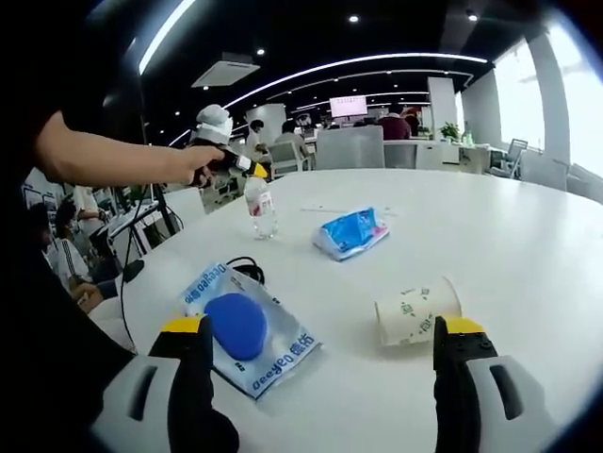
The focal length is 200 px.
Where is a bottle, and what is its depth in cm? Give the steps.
Pixel: (258, 197)
Edge pixels: (248, 210), (272, 204)
Size in pixels = sqrt((272 - 248)^2 + (210 - 204)^2) = 25 px
Actual size ≈ 5.8 cm
Distance from the camera = focal length * actual size / size in pixels = 200 * 5.8 / 25 = 46.4 cm
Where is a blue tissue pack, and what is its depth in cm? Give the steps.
Pixel: (354, 231)
Edge pixels: (342, 216), (359, 253)
Size in pixels = sqrt((359 - 342)^2 + (253 - 216)^2) = 41 px
Actual size ≈ 8.4 cm
Distance from the camera = focal length * actual size / size in pixels = 200 * 8.4 / 41 = 41.0 cm
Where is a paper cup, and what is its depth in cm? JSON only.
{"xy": [405, 316], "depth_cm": 17.1}
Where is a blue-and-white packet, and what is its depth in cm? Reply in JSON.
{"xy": [287, 343], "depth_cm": 21.1}
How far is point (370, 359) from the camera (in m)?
0.19
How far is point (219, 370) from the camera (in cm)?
18.2
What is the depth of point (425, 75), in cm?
337.9
